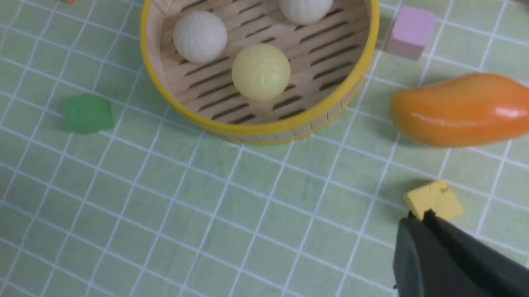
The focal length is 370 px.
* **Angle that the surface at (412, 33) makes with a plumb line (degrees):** 87
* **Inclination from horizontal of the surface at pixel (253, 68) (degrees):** 5
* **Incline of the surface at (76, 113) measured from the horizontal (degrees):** 2
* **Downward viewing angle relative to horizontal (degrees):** 76
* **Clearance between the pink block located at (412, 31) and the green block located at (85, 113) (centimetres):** 29.7
